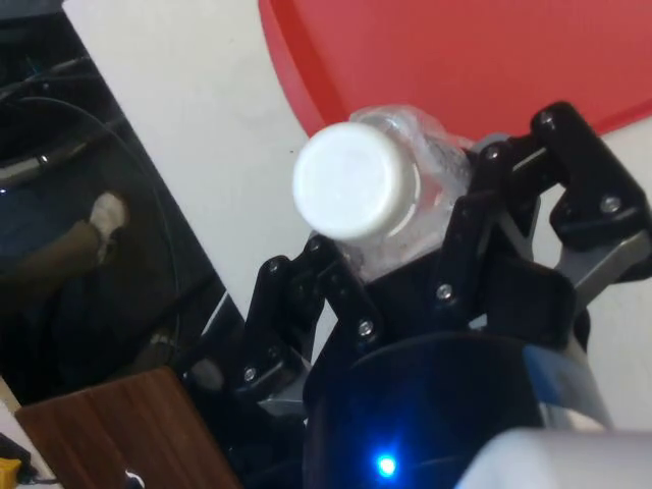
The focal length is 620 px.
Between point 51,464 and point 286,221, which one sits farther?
point 51,464

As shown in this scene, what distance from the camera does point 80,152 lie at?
65.81 inches

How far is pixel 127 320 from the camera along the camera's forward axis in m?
1.964

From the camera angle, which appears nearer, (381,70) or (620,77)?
(620,77)

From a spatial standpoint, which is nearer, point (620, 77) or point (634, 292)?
point (620, 77)

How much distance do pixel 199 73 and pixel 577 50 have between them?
1.134 ft

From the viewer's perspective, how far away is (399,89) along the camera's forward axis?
53.9cm

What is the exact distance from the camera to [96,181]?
70.30 inches

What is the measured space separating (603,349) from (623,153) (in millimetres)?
181

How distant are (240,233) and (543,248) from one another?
1.019 feet

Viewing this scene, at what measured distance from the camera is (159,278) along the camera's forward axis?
1842mm

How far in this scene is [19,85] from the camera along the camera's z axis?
1.327 m

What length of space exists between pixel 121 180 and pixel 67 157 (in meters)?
0.151

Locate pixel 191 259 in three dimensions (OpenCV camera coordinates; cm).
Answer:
(-38.0, 0.9, 172.4)

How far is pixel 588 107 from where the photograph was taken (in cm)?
48.5

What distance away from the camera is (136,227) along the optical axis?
5.908 feet

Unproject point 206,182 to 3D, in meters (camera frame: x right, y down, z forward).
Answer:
(-0.130, -0.078, 0.662)
